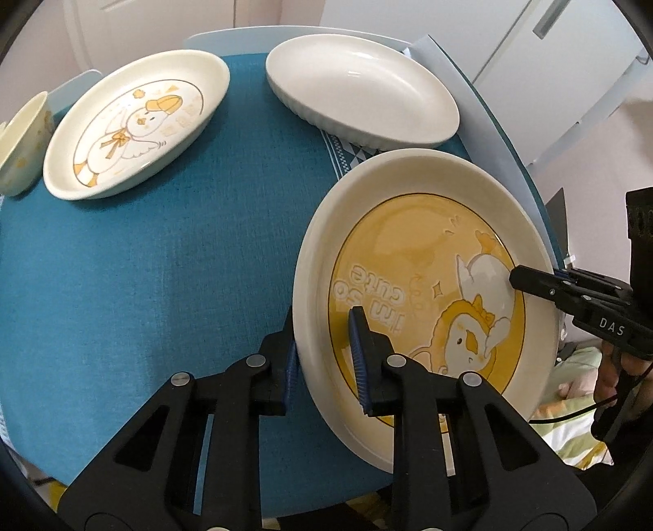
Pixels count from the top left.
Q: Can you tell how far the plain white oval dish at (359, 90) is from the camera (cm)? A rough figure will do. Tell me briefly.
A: I'd say 22cm.
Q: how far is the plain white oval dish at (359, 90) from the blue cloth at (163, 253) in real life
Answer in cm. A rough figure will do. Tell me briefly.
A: I get 23cm.
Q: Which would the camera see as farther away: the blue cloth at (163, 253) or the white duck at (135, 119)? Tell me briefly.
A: The white duck is the farther one.
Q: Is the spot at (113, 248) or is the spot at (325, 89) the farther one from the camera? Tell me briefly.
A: It's the spot at (325, 89).
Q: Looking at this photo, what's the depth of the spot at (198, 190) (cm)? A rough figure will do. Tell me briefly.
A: Its depth is about 15cm.
